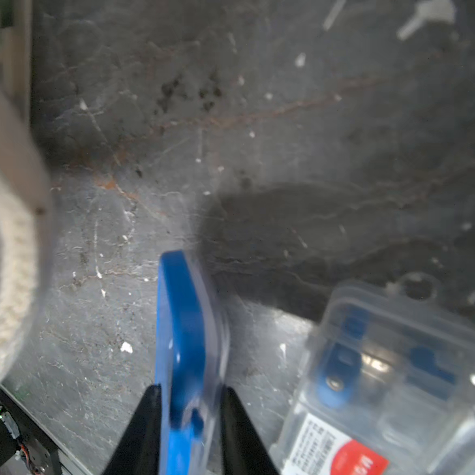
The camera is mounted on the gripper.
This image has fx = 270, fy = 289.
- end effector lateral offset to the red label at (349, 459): 56mm to the right
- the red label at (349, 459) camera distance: 100mm
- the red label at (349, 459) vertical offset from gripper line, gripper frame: 23mm down
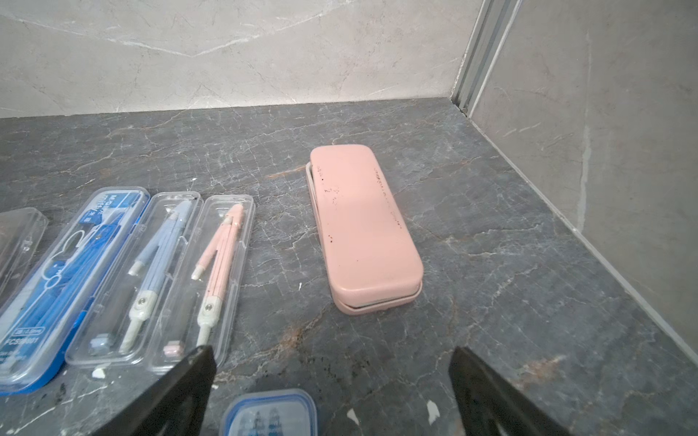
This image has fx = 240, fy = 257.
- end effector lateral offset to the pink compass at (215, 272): 100mm to the left
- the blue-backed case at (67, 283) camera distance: 181mm
